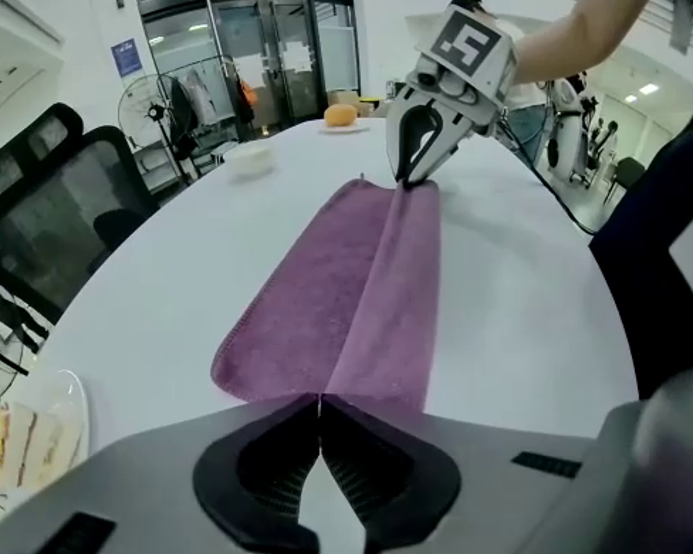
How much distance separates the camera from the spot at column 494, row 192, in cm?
Somewhere near 28.8cm.

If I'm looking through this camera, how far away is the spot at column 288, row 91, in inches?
About 114.7in.

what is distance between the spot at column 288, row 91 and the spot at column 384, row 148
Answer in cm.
Close to 395.6cm.

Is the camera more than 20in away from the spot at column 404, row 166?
No

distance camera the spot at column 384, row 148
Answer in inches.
I'd estimate 16.2in.

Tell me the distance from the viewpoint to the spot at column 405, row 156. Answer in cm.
About 24.1cm from the camera.

